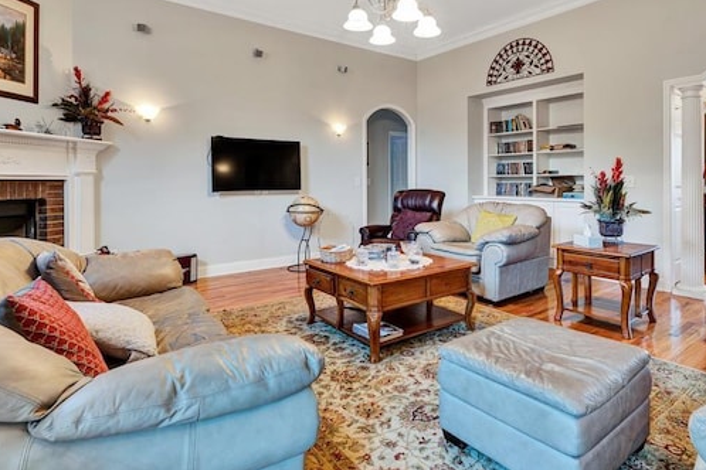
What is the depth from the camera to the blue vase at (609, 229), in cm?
335.2
